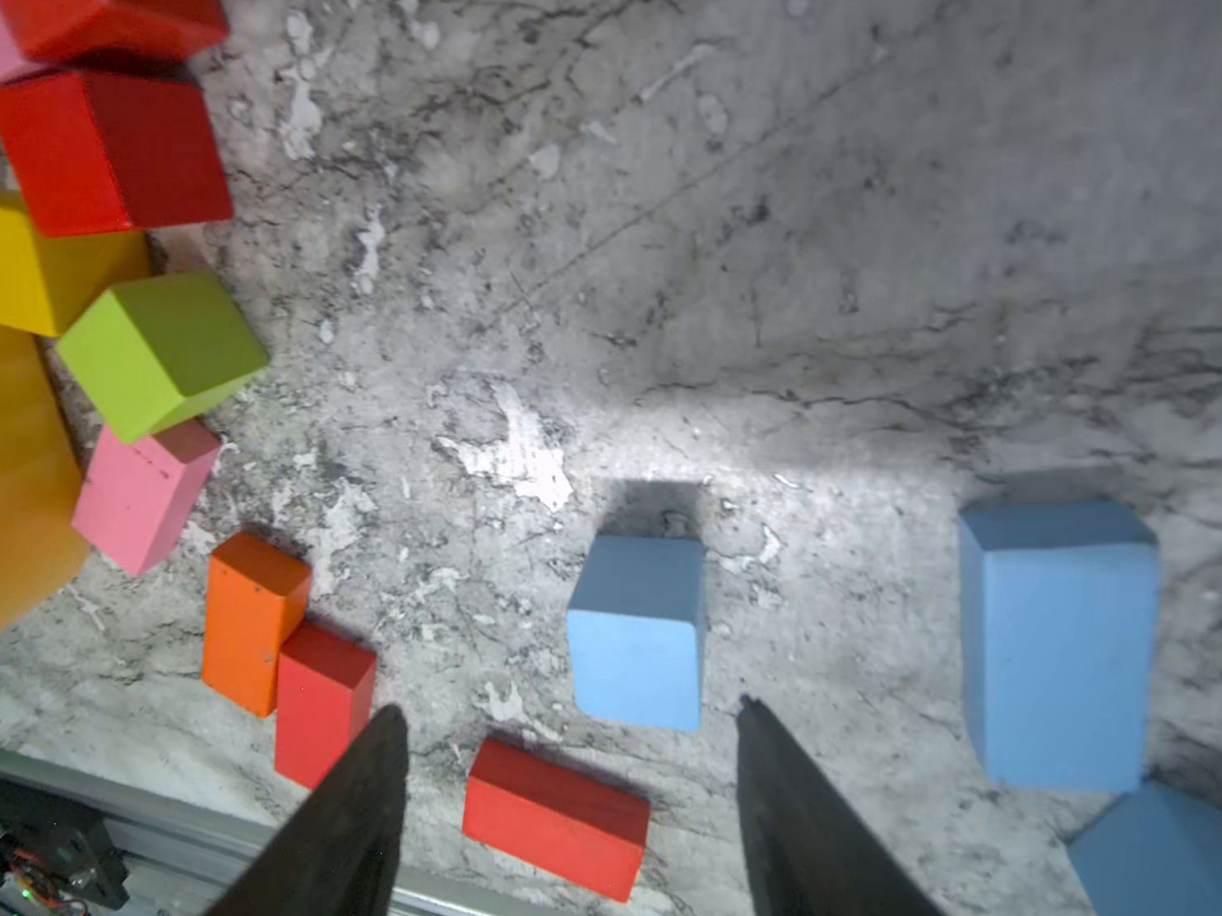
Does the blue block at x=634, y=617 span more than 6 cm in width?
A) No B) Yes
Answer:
A
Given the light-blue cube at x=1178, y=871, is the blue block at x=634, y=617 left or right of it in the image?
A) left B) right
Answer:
A
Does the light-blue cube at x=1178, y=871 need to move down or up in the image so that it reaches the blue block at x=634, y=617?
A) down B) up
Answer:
B
